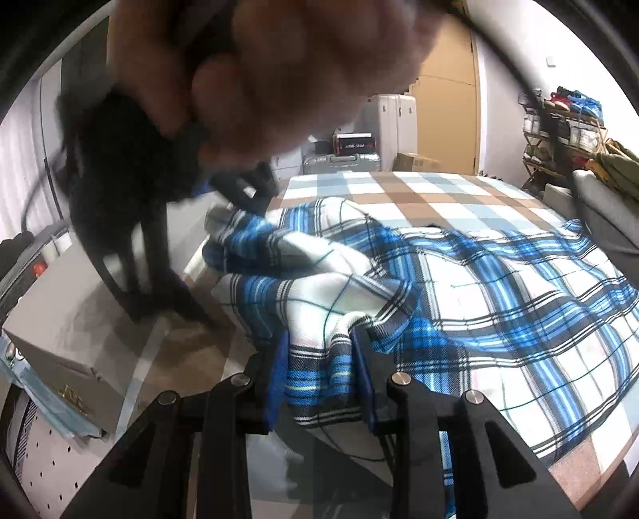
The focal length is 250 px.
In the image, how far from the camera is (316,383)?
0.12 metres

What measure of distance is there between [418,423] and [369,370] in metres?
0.04

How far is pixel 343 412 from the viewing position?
105 mm

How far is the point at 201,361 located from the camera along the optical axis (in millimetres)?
195

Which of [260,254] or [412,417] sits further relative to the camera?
[260,254]

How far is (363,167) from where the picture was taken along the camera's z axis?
57.57 inches

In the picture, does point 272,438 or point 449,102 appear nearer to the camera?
point 272,438

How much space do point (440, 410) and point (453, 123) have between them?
2572mm

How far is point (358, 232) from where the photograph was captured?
0.730ft

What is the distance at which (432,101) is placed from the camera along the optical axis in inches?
66.17

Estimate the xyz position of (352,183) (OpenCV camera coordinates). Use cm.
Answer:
(8.7, -23.7, 62.1)

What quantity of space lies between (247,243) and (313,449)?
0.15 meters

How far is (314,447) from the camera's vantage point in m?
0.14

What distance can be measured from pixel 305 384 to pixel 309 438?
0.07 meters

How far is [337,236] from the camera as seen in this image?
22.4 cm

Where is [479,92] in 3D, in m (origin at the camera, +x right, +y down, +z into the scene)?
(1.568, -1.766, 1.545)

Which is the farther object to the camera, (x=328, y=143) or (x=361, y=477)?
(x=328, y=143)
